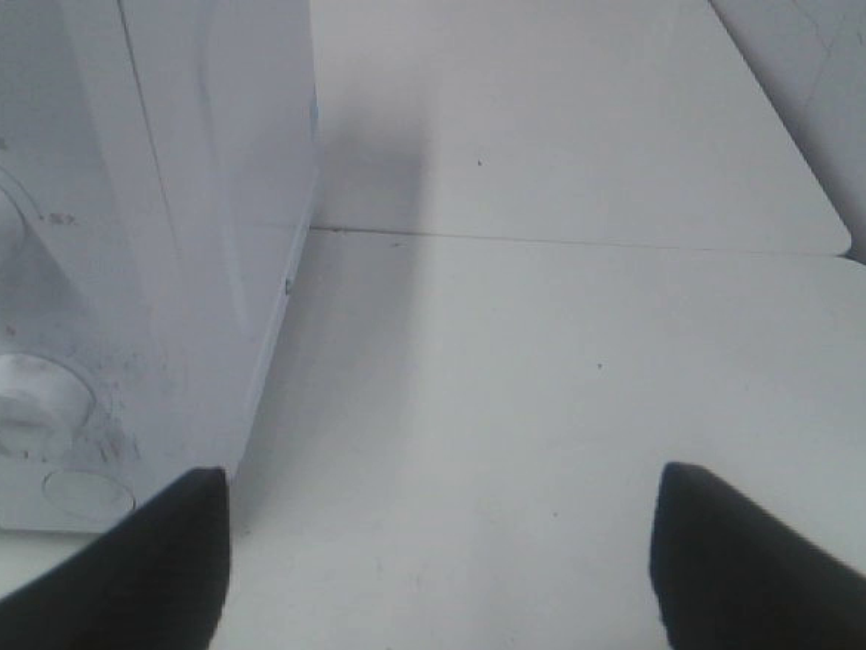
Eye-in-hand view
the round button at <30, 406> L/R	left
